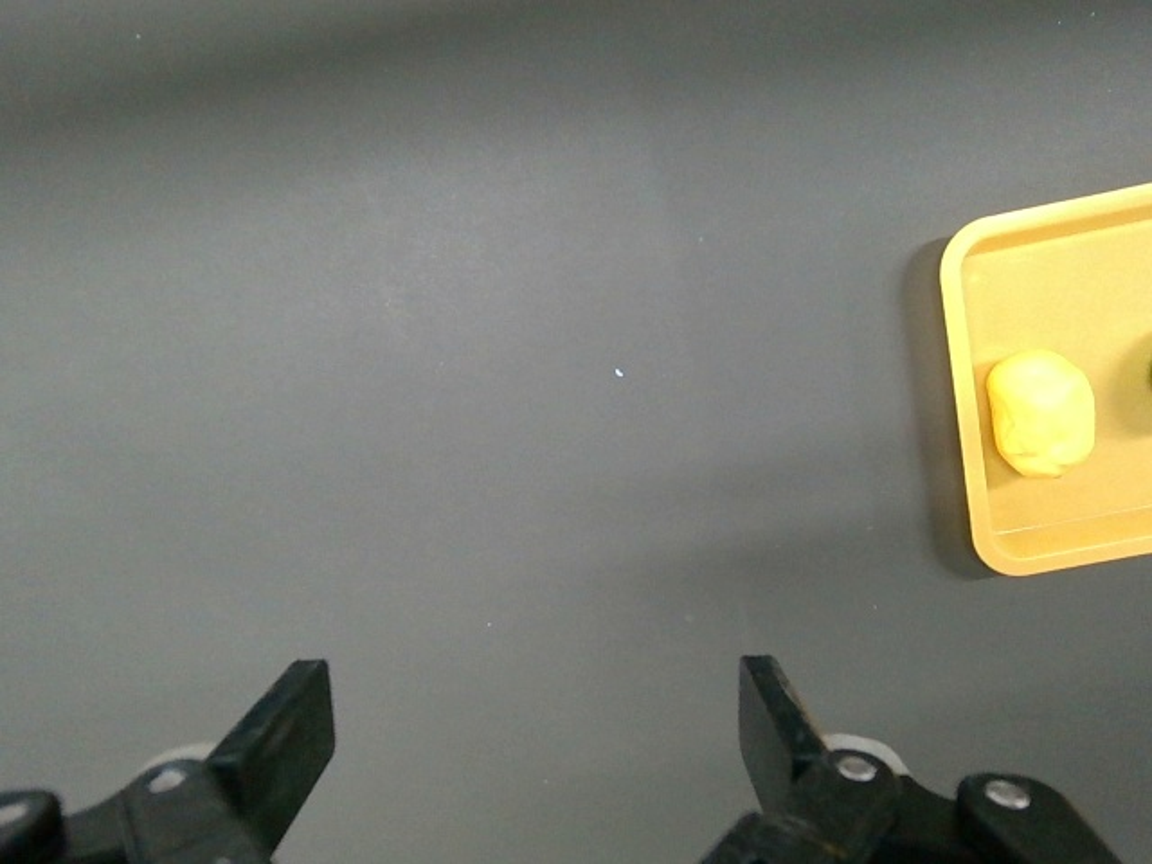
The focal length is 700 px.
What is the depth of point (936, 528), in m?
0.54
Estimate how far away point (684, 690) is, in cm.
56.2
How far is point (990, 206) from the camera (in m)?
0.50
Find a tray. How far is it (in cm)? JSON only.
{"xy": [1053, 278], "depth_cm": 50.6}
